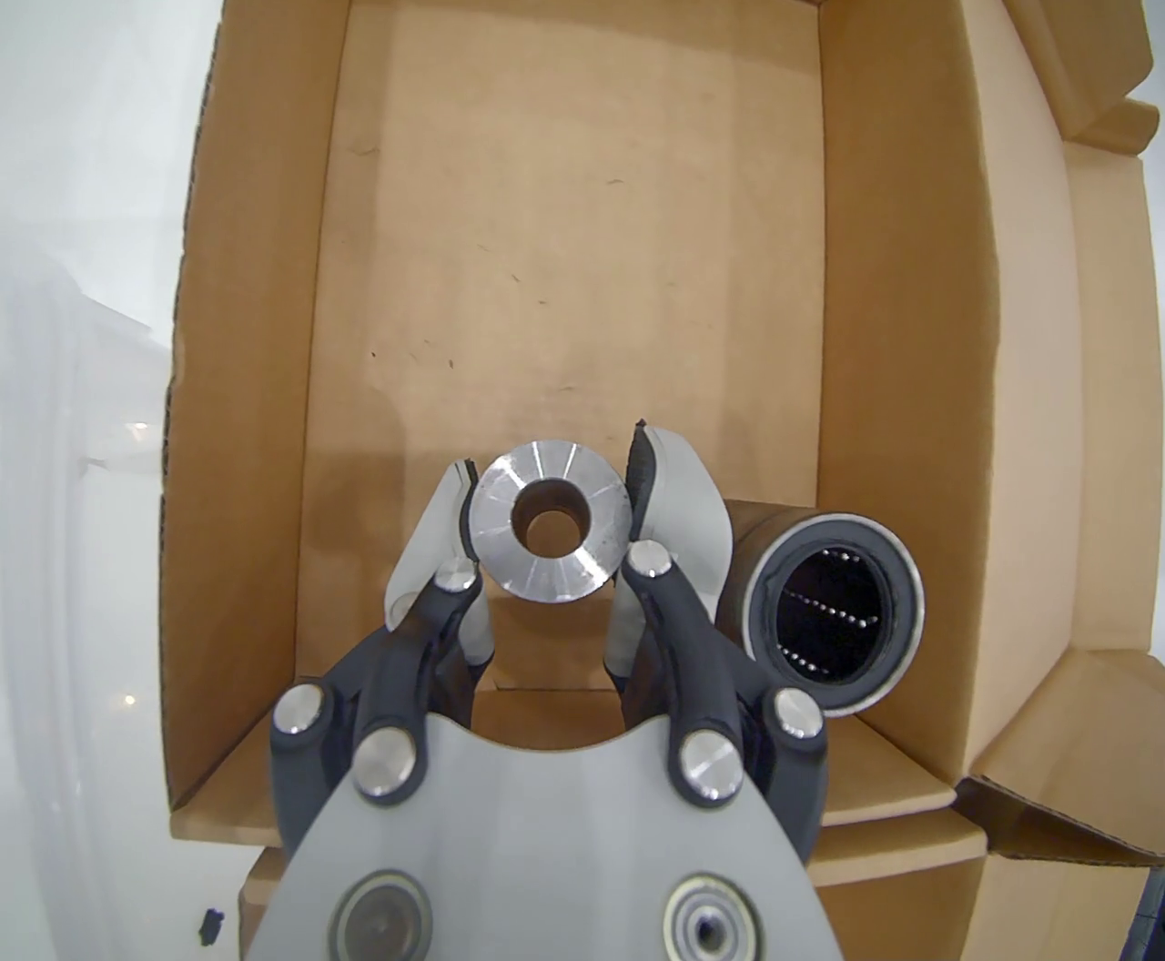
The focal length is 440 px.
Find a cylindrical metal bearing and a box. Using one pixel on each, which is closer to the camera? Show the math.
Cylindrical metal bearing: at (499, 515), depth ≈ 11.1 cm
Box: at (826, 245), depth ≈ 17.8 cm
Compare the depths: 11.1 < 17.8
Answer: cylindrical metal bearing
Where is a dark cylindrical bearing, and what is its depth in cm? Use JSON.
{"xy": [823, 595], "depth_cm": 11.7}
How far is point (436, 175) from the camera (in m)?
0.16
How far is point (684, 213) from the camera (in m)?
0.17
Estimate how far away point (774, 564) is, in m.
0.10
